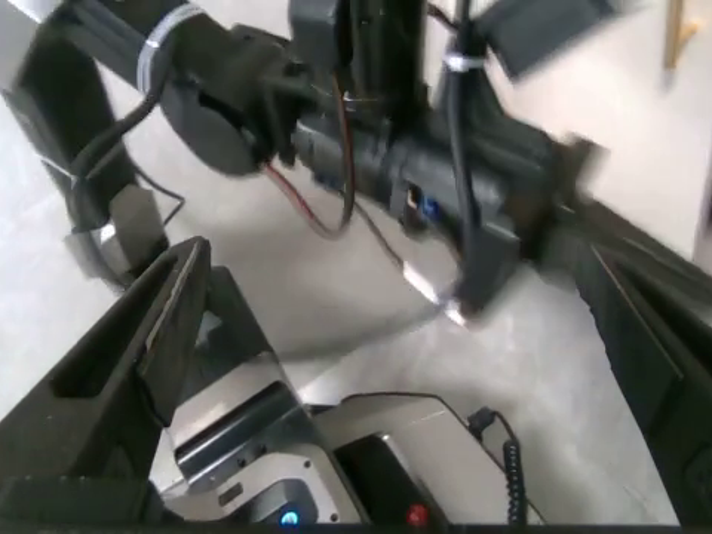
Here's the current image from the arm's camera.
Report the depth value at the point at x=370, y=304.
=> 41.7 inches.
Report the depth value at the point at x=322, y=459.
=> 19.2 inches.
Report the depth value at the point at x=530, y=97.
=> 29.2 inches.
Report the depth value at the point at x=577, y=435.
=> 32.2 inches.
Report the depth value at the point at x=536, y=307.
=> 39.1 inches.
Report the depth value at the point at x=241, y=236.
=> 32.9 inches.
